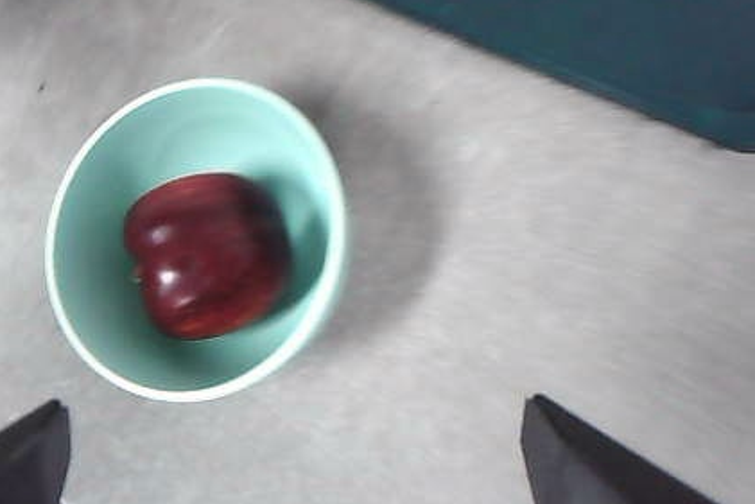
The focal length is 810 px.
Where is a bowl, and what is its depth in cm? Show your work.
Position in the image: (207, 124)
Endpoints: (196, 79), (196, 400)
Size in pixels = 400 - 79 = 321 px
True size ≈ 11.5 cm
Distance = focal length * true size / size in pixels = 810 * 11.5 / 321 = 29.0 cm
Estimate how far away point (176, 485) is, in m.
0.331
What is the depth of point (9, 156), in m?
0.400
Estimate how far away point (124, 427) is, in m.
0.345
